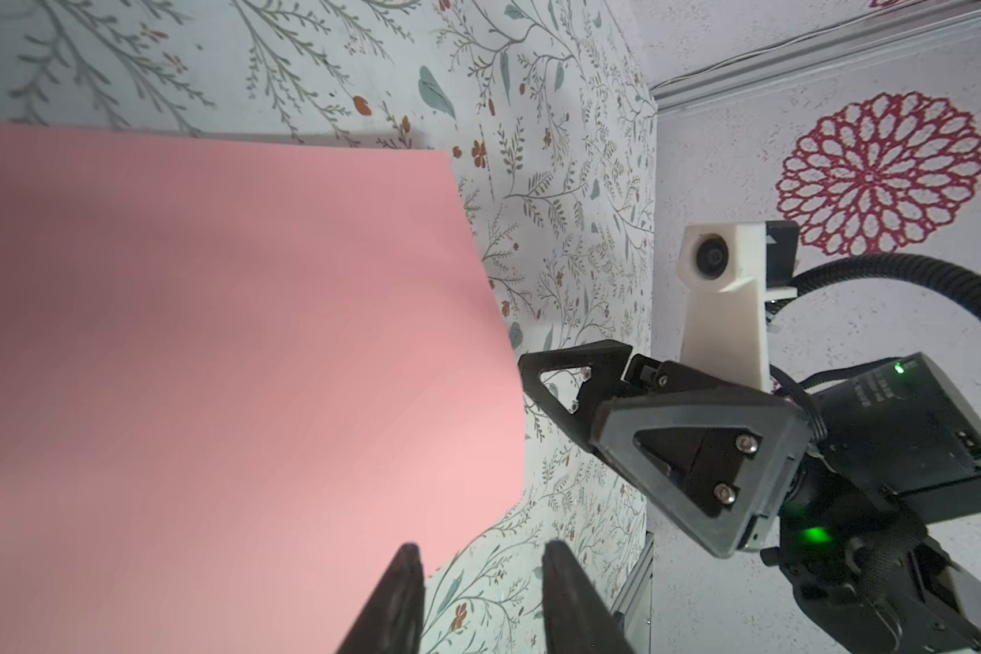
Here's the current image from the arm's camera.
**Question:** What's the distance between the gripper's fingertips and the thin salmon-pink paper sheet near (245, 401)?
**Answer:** Around 10.6 centimeters

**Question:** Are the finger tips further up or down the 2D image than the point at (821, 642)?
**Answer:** Up

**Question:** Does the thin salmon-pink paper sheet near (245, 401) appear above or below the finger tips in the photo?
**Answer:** Above

